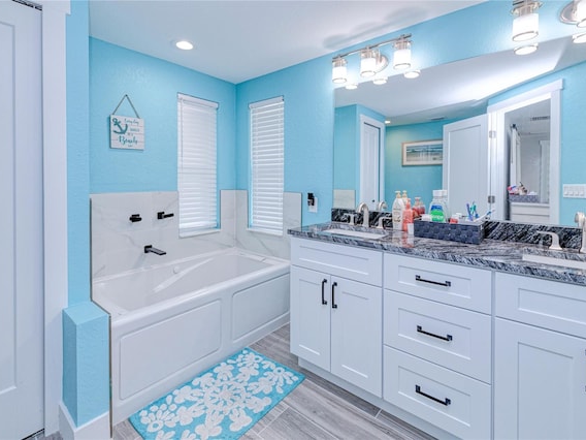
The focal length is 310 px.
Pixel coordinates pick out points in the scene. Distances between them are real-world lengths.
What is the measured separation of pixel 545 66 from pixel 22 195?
281cm

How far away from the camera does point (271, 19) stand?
214 cm

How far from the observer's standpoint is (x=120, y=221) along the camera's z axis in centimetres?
256

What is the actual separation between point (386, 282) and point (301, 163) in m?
1.59

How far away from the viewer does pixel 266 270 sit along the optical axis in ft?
8.96

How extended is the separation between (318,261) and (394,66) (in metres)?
1.48

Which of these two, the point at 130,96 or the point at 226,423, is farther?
the point at 130,96

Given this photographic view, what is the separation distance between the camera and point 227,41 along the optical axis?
8.03 ft

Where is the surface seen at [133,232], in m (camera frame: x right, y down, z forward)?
(-1.38, 0.11, 2.65)

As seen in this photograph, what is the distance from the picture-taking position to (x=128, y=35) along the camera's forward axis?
2342mm

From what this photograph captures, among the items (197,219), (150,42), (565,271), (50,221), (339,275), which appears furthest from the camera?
(197,219)

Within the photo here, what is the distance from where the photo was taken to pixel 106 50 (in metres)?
2.43

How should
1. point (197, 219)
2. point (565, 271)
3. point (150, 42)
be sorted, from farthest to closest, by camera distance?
point (197, 219) > point (150, 42) > point (565, 271)

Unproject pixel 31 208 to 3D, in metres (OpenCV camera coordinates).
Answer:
(-1.27, -0.06, 1.47)

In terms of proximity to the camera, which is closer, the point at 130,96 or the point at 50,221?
the point at 50,221

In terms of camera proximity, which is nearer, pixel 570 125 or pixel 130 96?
pixel 570 125

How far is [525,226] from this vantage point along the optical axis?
1.81 m

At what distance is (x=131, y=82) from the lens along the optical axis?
2.60 m

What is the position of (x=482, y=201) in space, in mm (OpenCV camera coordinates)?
(1176, -112, 1984)

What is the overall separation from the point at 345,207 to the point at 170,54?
78.8 inches

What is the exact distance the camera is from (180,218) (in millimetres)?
3031

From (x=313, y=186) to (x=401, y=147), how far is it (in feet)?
2.87

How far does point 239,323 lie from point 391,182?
1.59 m
